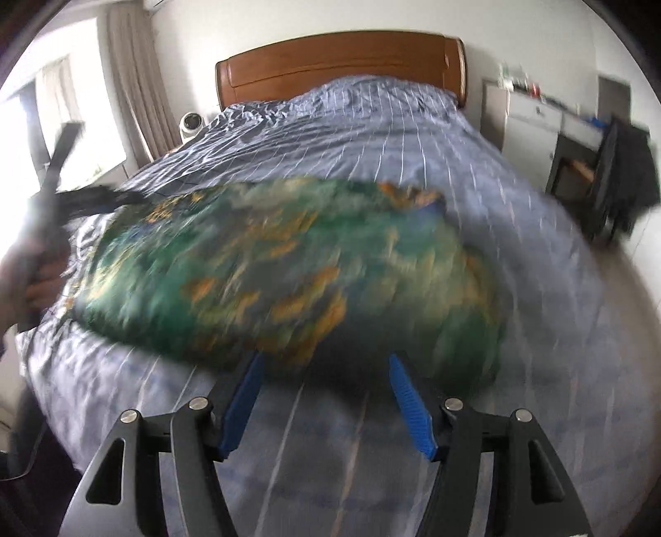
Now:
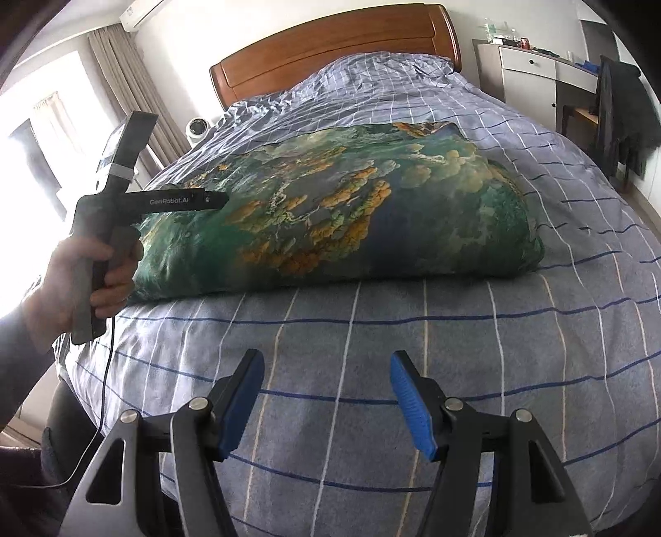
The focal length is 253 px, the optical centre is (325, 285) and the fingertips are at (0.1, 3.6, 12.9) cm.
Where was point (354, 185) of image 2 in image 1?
[309, 296]
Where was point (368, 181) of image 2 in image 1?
[324, 293]
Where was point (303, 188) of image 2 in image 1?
[258, 279]
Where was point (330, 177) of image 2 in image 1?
[288, 273]
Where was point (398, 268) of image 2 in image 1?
[347, 374]
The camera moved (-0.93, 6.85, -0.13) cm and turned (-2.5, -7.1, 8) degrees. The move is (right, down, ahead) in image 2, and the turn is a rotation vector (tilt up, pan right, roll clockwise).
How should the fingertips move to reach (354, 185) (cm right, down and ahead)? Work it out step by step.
Same point in image 1: (309, 296)
Lens distortion: small
Without the rotation = (309, 296) rotated by (2.5, 7.1, -8) degrees = (341, 285)
Parallax in y = 285 - 185 = 100 px
Pixels from centre = 285 - 285 = 0 px
Depth = (focal length * move down - pixels from centre * move ahead) / parallax = (253 * 6.85 - 0 * (-0.13)) / 100 = (1733.05 - 0) / 100 = 1733.05 / 100 = 17.3 cm
Right of the camera ~ 2.1 cm
Down from the camera ~ -7.2 cm
Offset = (right, down, depth) - fingertips = (2.1, -7.2, 17.3) - (0.1, 3.6, 12.9) = (2.0, -10.8, 4.4) cm
Between the fingers? no
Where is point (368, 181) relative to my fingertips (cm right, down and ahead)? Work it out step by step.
Same point in image 1: (324, 293)
Lens distortion: small
Without the rotation = (324, 293) rotated by (2.5, 7.1, -8) degrees = (356, 280)
Parallax in y = 280 - 181 = 99 px
Pixels from centre = 280 - 285 = -5 px
Depth = (focal length * move down - pixels from centre * move ahead) / parallax = (253 * 6.85 - (-5) * (-0.13)) / 99 = (1733.05 - 0.65) / 99 = 1732.4 / 99 = 17.5 cm
Right of the camera ~ 3.1 cm
Down from the camera ~ -7.7 cm
Offset = (right, down, depth) - fingertips = (3.1, -7.7, 17.5) - (0.1, 3.6, 12.9) = (3.0, -11.3, 4.6) cm
Between the fingers? no
